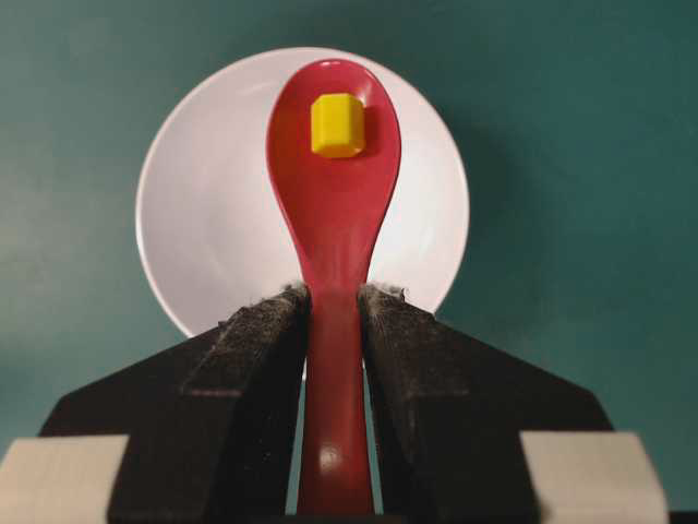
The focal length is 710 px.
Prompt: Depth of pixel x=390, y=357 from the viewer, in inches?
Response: Around 4.4 in.

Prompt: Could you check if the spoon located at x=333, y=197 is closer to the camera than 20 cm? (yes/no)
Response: Yes.

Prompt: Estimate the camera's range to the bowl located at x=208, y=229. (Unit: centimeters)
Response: Around 35.3 cm.

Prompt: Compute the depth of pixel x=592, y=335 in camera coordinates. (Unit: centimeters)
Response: Around 37.0 cm.

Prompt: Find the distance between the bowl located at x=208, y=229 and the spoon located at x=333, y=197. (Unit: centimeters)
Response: Around 20.5 cm.

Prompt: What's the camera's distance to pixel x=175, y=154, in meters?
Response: Around 0.328 m.

